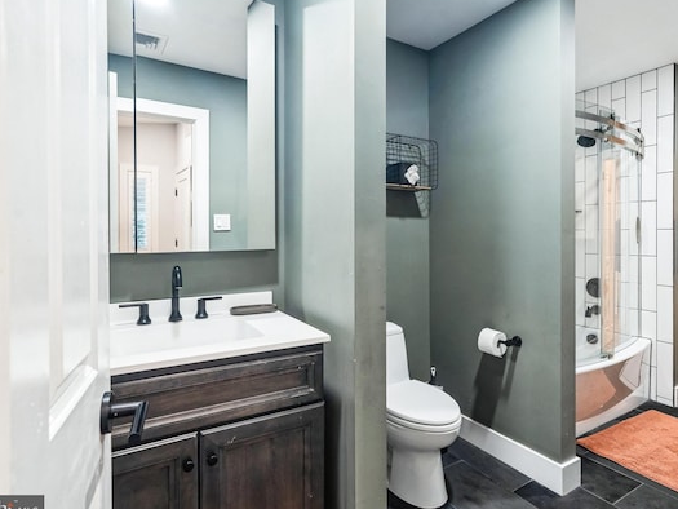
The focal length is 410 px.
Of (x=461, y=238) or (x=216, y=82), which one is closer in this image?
(x=216, y=82)

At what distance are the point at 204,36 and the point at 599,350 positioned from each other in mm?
2896

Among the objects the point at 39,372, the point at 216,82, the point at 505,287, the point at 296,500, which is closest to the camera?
the point at 39,372

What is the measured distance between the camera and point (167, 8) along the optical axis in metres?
1.70

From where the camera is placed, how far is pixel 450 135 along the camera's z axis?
2537 mm

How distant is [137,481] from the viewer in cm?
119

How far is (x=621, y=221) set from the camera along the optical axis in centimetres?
282

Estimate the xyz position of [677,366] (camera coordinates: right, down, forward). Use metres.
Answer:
(2.52, 0.83, 2.88)

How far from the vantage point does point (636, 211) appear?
9.73 feet

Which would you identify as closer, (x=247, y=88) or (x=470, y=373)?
(x=247, y=88)

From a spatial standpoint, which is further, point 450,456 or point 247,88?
point 450,456

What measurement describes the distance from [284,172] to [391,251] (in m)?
0.93

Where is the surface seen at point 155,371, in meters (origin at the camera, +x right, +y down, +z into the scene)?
(-0.53, 0.34, 1.23)

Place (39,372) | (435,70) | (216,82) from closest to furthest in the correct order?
(39,372)
(216,82)
(435,70)

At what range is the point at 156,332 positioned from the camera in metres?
1.62

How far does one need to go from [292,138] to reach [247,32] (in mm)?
512

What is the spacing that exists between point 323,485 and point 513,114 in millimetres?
1979

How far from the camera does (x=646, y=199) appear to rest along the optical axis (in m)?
2.97

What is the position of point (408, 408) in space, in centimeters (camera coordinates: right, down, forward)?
(33, 71, 187)

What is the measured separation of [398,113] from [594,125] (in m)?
1.24

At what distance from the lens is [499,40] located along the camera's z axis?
7.20ft

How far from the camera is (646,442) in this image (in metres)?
2.38

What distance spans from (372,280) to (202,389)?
25.5 inches
